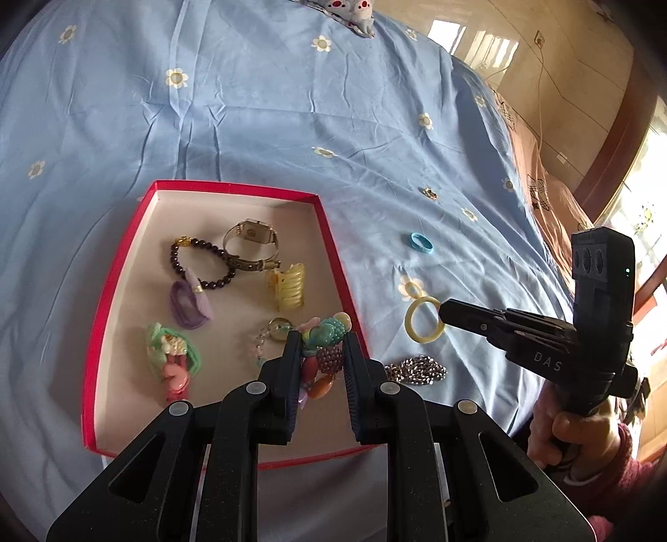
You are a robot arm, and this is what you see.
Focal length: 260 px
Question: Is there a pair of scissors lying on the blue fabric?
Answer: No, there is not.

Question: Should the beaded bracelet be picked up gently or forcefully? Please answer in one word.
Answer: Gently

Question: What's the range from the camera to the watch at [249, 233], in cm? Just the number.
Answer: 26.3

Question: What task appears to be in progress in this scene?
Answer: Small accessories appear to be being gathered into a shallow container using hand-held grippers.

